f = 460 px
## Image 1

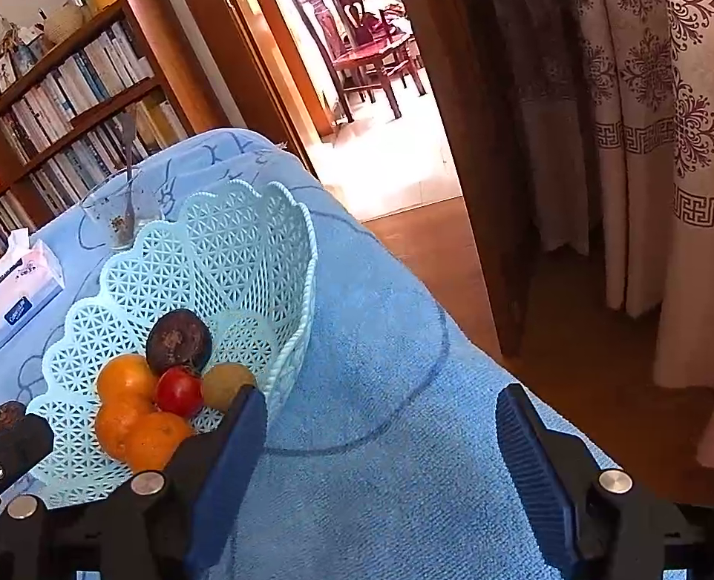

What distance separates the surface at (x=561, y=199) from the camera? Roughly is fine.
About 1020 mm.
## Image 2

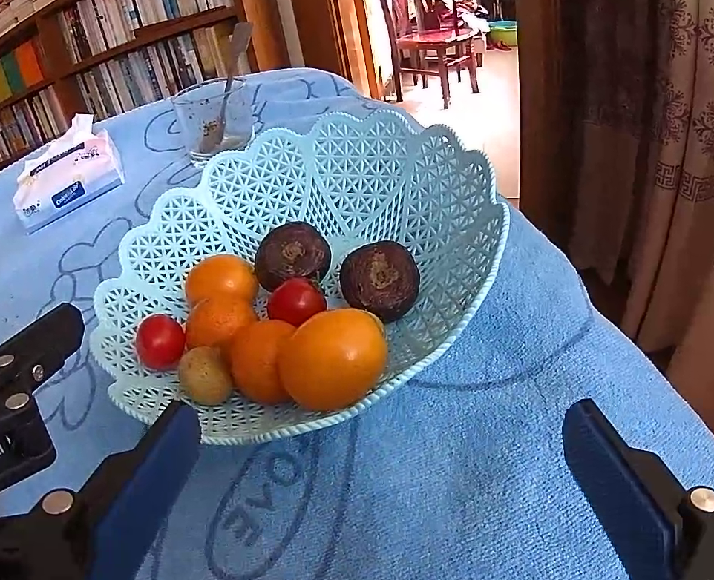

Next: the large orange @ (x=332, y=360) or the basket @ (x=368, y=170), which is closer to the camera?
The large orange.
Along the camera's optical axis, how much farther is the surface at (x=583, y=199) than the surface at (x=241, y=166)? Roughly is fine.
About 706 mm.
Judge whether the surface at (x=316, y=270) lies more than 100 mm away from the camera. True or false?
True.
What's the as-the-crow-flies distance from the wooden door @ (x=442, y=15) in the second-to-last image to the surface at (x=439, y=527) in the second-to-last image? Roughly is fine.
About 684 mm.
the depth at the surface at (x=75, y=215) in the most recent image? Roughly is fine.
About 398 mm.
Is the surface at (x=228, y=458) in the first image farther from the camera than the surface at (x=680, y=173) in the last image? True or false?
False.
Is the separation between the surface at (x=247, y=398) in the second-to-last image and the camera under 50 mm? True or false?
False.
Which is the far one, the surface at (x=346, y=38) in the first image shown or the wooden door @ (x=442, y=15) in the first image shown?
The surface at (x=346, y=38) in the first image shown.
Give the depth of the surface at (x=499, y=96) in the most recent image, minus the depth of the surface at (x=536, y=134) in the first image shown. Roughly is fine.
1656 mm.
